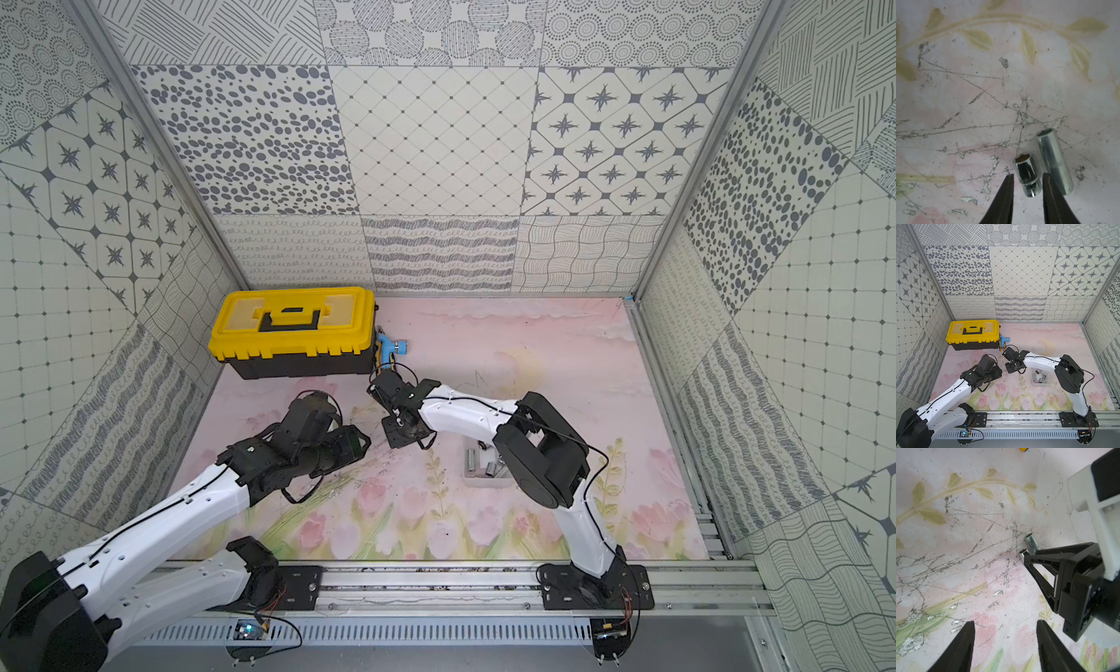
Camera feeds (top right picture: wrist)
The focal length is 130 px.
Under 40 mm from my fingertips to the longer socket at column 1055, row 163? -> Yes.
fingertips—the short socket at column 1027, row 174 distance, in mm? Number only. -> 5
